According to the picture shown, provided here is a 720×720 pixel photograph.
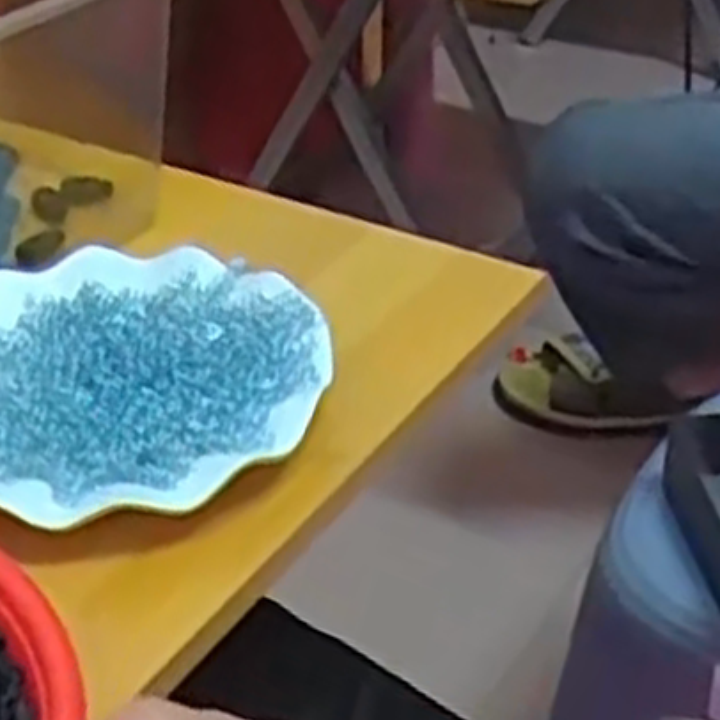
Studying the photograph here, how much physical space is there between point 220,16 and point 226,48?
0.140 ft

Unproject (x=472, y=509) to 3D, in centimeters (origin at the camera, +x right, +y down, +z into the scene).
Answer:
(11.2, 15.0, 138.6)

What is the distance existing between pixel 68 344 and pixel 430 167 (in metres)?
1.009

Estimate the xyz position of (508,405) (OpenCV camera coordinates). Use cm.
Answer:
(15.2, 4.5, 141.2)

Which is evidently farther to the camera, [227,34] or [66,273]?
[227,34]

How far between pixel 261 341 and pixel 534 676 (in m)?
0.662

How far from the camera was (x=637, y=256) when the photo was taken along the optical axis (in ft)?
3.364

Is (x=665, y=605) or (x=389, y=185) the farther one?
(x=389, y=185)

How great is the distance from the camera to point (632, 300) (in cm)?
109.4

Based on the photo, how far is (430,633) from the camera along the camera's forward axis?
3.765 feet

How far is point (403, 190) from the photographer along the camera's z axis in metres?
1.502

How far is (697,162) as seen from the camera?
0.990 m

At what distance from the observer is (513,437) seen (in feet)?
4.616

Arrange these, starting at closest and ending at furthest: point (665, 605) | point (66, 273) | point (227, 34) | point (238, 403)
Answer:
1. point (238, 403)
2. point (66, 273)
3. point (665, 605)
4. point (227, 34)

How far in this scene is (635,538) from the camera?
0.824 m

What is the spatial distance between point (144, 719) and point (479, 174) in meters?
1.325

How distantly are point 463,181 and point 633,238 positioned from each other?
0.562 metres

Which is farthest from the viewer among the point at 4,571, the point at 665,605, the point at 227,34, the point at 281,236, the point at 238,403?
the point at 227,34

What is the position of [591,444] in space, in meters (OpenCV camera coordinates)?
(0.233, 0.084, 1.402)

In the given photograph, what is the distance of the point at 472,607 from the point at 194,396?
0.681 m

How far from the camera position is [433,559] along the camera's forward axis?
3.897ft

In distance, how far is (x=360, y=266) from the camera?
0.675m
